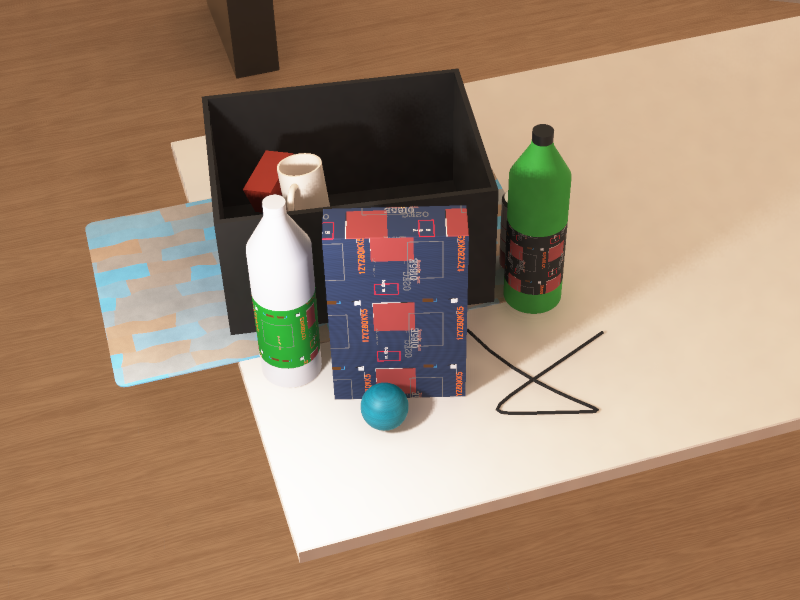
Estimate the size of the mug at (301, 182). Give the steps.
Real size ~ 6.5 cm
Edge pixels: (280, 186), (324, 178)
Size in pixels = sqrt((324 - 280)**2 + (186 - 178)**2) = 45 px
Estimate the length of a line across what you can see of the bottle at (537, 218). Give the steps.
Real size ~ 8.5 cm
Edge pixels: (507, 216), (567, 221)
Size in pixels = sqrt((567 - 507)**2 + (221 - 216)**2) = 60 px
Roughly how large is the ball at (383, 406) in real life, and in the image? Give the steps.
Real size ~ 6.5 cm
Edge pixels: (367, 423), (401, 389)
Size in pixels = sqrt((401 - 367)**2 + (423 - 389)**2) = 48 px
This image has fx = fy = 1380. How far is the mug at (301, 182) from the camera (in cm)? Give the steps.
Distance = focal length * real size / size in pixels = 1380 * 6.5 / 45 = 199.3 cm
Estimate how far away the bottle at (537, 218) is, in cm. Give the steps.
Distance = focal length * real size / size in pixels = 1380 * 8.5 / 60 = 195.5 cm
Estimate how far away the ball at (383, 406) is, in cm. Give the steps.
Distance = focal length * real size / size in pixels = 1380 * 6.5 / 48 = 186.9 cm
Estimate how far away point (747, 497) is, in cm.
284.2
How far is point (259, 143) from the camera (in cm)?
217.6
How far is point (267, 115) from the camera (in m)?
2.141
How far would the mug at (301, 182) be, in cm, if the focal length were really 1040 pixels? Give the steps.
Distance = focal length * real size / size in pixels = 1040 * 6.5 / 45 = 150.2 cm
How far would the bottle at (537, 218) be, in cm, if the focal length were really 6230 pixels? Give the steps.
Distance = focal length * real size / size in pixels = 6230 * 8.5 / 60 = 882.6 cm
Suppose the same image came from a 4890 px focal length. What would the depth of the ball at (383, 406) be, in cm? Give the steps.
Distance = focal length * real size / size in pixels = 4890 * 6.5 / 48 = 662.2 cm
